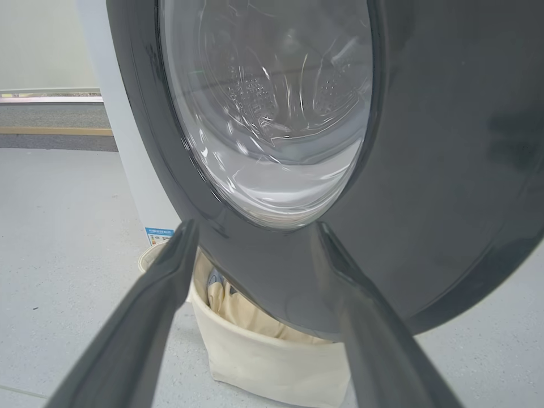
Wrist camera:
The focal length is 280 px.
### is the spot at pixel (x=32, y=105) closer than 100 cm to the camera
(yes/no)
no

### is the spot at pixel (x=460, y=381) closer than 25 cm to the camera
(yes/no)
no

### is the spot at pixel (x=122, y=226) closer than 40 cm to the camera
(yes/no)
no

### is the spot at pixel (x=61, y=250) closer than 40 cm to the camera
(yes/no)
no

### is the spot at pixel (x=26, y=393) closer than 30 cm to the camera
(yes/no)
no

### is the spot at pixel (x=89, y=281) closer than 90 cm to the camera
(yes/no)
yes

